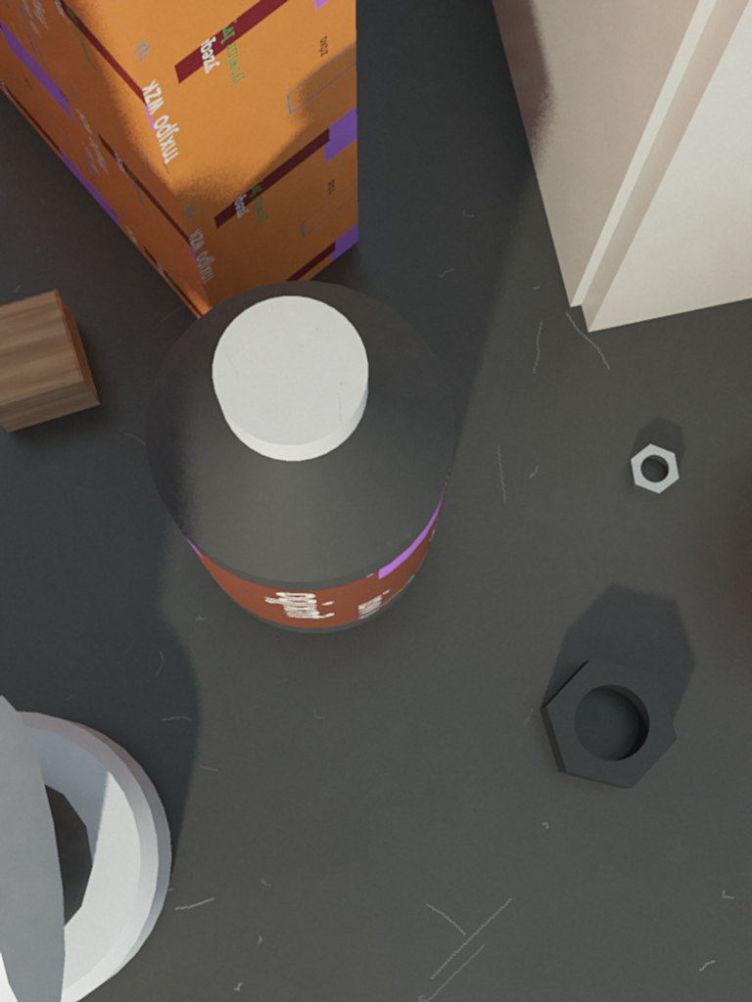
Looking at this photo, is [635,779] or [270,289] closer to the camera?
[270,289]

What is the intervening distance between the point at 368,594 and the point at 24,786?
11.8 cm

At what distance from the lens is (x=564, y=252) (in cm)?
44.4

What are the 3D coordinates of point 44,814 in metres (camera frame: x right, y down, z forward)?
(-0.065, 0.062, 0.293)

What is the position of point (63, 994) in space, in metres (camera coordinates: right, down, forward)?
(-0.080, 0.126, 0.380)

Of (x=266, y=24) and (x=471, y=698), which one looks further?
(x=471, y=698)

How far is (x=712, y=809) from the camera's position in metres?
0.424

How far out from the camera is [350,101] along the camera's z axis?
36.0 centimetres

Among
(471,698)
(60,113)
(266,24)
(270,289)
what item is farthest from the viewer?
(471,698)

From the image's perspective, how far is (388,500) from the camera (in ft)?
1.051

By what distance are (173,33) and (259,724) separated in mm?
214

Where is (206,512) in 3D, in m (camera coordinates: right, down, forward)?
(-0.037, 0.002, 0.322)

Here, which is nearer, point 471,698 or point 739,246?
point 739,246

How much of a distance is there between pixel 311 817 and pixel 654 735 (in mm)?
99

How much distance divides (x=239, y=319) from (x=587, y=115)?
137 millimetres

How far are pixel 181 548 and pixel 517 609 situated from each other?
0.100m

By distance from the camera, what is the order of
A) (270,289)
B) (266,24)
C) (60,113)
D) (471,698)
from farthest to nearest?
1. (471,698)
2. (60,113)
3. (270,289)
4. (266,24)

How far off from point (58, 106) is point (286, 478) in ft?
0.469

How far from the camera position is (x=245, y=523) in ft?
1.043

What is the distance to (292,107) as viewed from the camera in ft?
1.113

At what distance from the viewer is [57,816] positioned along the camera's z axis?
36.1cm

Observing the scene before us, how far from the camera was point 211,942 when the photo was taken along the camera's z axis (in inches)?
16.36

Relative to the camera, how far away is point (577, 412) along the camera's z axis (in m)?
0.446
